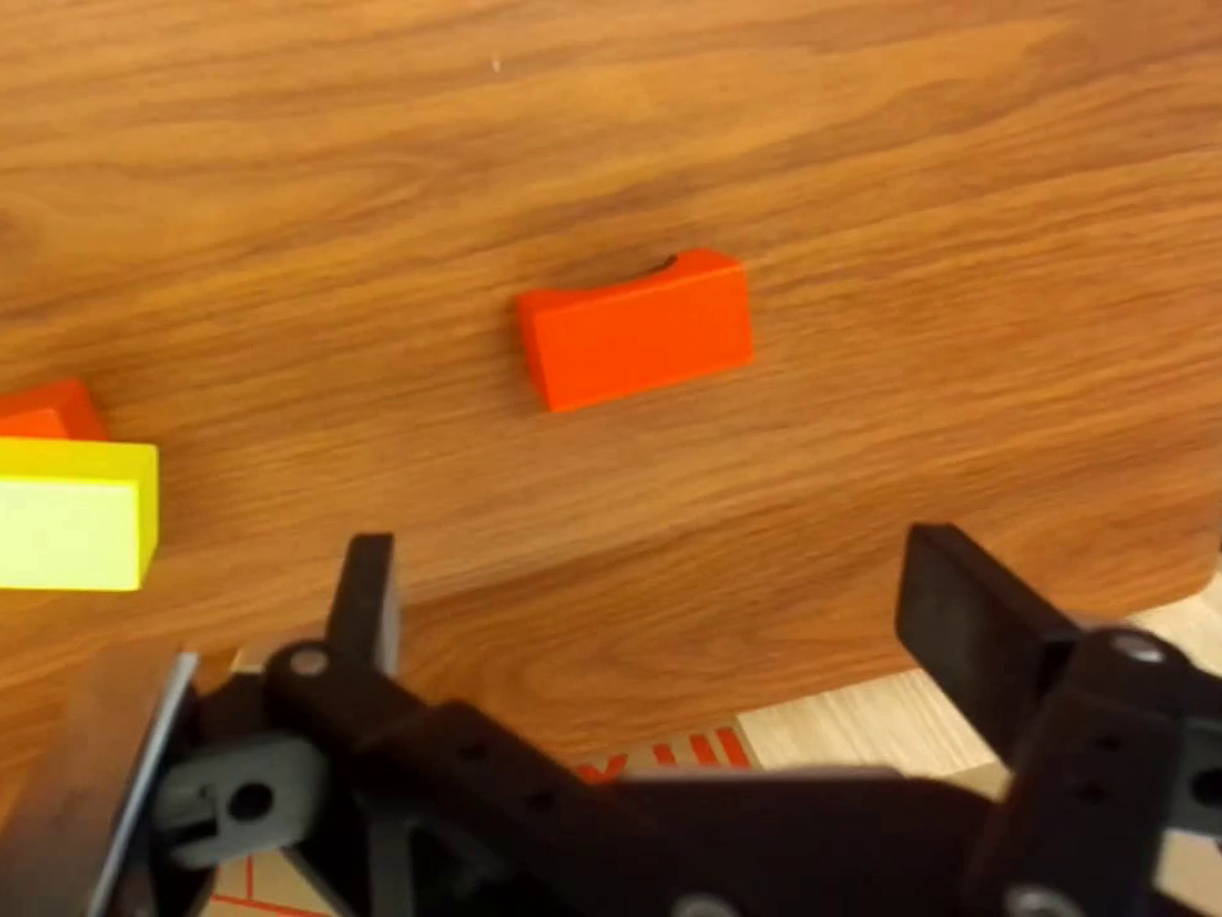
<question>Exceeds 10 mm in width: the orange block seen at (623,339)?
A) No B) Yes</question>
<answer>B)</answer>
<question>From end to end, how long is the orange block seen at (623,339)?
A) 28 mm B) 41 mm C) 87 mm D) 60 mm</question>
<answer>D)</answer>
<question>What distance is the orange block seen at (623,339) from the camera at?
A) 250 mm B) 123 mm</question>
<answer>A)</answer>
